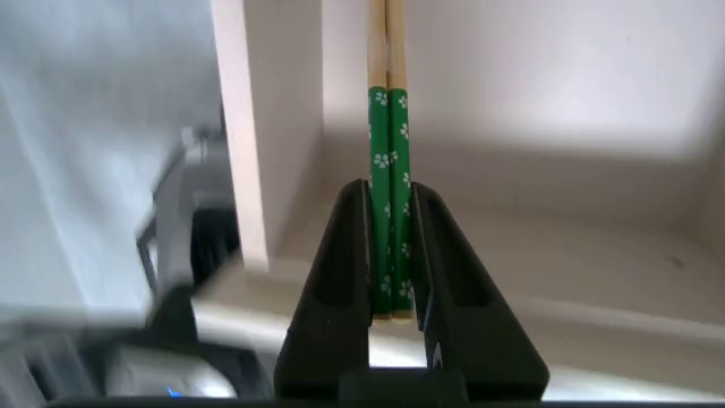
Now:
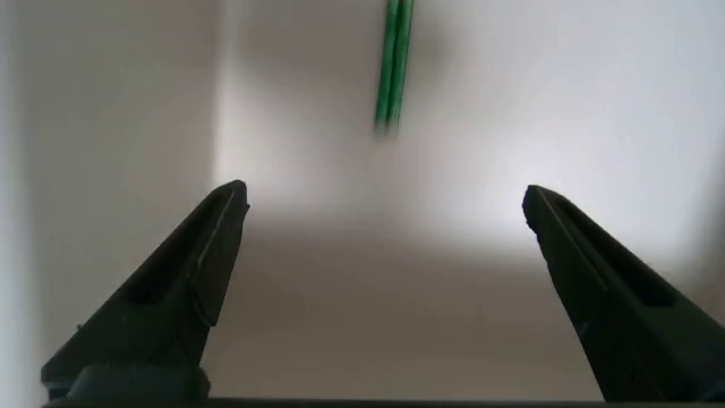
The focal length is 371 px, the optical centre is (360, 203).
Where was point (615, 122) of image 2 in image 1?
[629, 45]
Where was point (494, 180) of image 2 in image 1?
[526, 104]
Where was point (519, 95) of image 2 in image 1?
[543, 33]
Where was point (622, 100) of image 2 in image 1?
[634, 24]
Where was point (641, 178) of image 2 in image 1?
[657, 89]
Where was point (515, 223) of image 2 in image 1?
[547, 137]
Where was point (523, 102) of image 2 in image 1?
[547, 38]
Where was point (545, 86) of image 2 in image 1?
[565, 22]
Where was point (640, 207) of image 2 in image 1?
[658, 115]
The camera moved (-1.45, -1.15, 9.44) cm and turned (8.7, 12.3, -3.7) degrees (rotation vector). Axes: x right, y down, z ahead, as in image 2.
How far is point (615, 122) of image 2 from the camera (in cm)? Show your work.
Same point in image 1: (629, 45)
Lens distortion: small
With the camera's turn undone = (629, 45) rotated by (-8.7, -12.3, 3.7) degrees = (520, 134)
Parallax in x = 520 − 615 = -95 px
Pixels from centre = 520 − 360 = 160 px
Depth = (focal length × move right − pixels from centre × move ahead) ÷ parallax = (371 × (-1.45) − 160 × 9.44) ÷ (-95) = (-537.95 − 1510.4) ÷ (-95) = -2048.35 ÷ (-95) = 21.6 cm
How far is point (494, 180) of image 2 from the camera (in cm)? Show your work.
Same point in image 1: (526, 104)
Lens distortion: small
With the camera's turn undone = (526, 104) rotated by (-8.7, -12.3, 3.7) degrees = (438, 175)
Parallax in x = 438 − 494 = -56 px
Pixels from centre = 438 − 360 = 78 px
Depth = (focal length × move right − pixels from centre × move ahead) ÷ parallax = (371 × (-1.45) − 78 × 9.44) ÷ (-56) = (-537.95 − 736.32) ÷ (-56) = -1274.27 ÷ (-56) = 22.8 cm
